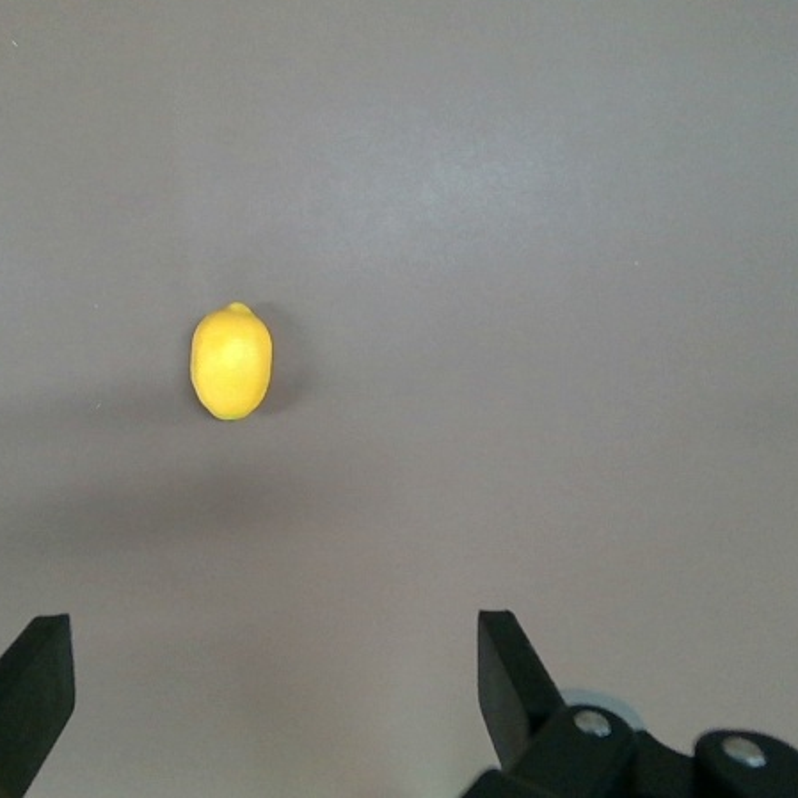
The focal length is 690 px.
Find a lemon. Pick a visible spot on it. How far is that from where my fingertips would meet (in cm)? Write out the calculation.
Where the fingertips would meet: pixel (275, 624), depth ≈ 16.4 cm
Lemon: pixel (233, 363), depth ≈ 51.2 cm
Forward = object depth − fingertip depth = 51.2 − 16.4 = 34.8 cm
Right of the fingertips ≈ -5.4 cm
Down from the fingertips ≈ -6.8 cm
Straight-line distance = √(forward² + right² + down²) = √(34.8² + (-5.4)² + (-6.8)²) = 35.9 cm
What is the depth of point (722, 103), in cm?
54.4
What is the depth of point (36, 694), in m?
0.13
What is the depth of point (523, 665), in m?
0.12
